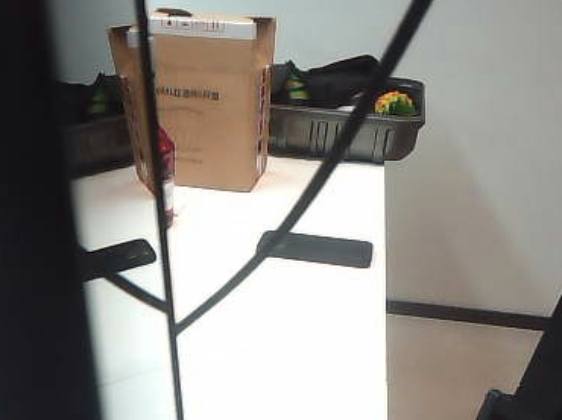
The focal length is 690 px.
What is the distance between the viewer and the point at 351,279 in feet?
3.043

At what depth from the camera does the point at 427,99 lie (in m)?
2.085

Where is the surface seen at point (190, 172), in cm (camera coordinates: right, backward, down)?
(-16.5, -125.7, -7.0)

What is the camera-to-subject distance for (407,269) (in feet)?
7.508

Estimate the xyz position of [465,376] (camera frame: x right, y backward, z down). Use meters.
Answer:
(0.538, -2.049, 0.491)

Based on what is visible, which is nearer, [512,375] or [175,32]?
[175,32]

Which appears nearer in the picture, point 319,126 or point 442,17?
point 319,126

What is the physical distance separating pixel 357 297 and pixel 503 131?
1377 millimetres

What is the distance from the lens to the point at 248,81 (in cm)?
121.2

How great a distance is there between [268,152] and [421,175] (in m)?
0.820

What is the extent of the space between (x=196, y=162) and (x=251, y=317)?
0.504 metres

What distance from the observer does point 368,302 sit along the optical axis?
86.6 cm

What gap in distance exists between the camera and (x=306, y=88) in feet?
5.195

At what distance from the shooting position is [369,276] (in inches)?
37.08

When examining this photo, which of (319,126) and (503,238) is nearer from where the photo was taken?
(319,126)

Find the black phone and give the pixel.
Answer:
[120,261]

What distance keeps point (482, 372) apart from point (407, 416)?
36.1cm

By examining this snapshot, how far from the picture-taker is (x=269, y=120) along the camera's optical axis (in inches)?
55.22

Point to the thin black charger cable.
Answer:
(295,214)
